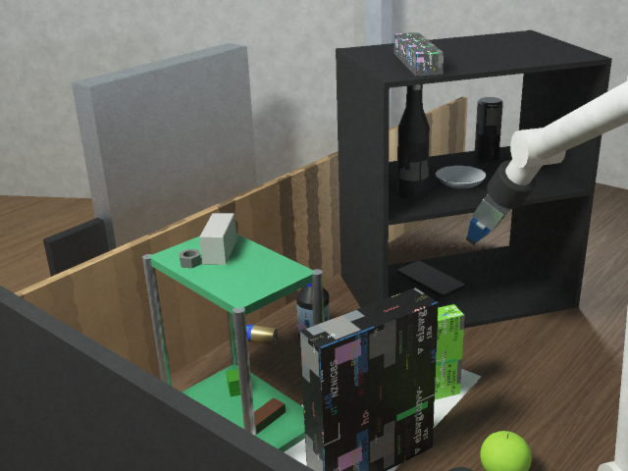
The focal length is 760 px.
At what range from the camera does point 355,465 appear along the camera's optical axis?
1.16 metres

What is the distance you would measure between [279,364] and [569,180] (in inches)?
27.29

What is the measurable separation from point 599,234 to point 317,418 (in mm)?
1125

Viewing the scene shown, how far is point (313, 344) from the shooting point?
1045mm

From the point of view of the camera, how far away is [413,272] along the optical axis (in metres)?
1.74

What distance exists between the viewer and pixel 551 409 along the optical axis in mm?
1323

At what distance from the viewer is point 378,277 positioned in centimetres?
148.9

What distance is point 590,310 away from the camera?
1.60 meters

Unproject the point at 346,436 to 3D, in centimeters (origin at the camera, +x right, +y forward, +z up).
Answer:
(4.8, 112.3, -29.5)

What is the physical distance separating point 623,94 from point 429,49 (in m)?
0.48

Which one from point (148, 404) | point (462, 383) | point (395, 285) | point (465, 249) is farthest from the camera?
point (465, 249)

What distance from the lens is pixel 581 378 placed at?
1399 mm

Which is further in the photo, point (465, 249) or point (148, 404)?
point (465, 249)

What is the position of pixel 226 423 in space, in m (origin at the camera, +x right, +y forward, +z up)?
(-0.077, 0.673, -0.166)

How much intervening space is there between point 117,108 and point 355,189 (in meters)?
1.46

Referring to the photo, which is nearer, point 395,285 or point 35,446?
point 35,446

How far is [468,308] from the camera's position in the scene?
1.61 meters
